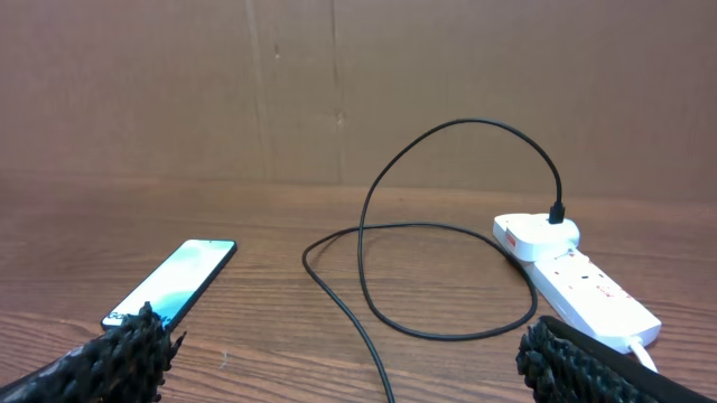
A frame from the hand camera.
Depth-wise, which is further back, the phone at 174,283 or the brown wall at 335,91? brown wall
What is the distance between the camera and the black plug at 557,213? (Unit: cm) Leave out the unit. 37.6
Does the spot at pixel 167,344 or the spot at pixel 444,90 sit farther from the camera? spot at pixel 444,90
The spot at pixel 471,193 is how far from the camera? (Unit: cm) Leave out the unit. 59.9
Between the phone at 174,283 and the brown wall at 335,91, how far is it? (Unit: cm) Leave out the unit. 37.5
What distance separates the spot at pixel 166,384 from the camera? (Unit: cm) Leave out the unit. 29.5
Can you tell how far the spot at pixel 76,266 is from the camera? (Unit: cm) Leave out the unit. 45.5
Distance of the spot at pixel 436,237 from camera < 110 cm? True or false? True.
